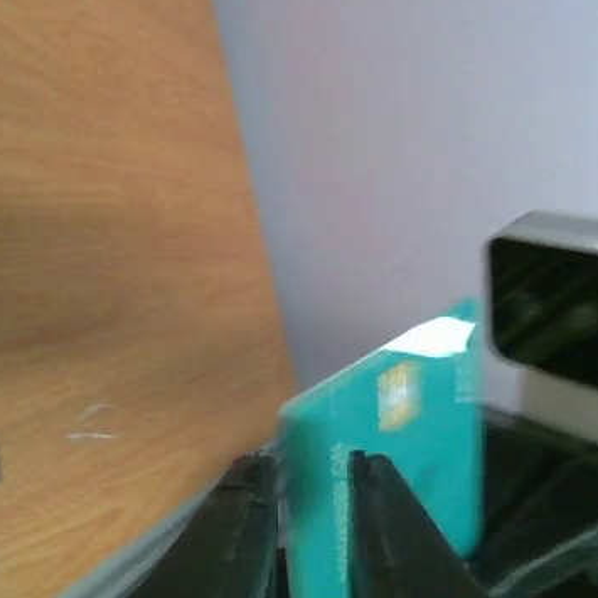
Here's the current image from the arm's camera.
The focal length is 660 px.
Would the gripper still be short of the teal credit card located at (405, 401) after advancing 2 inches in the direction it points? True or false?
false
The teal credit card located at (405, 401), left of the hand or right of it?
right
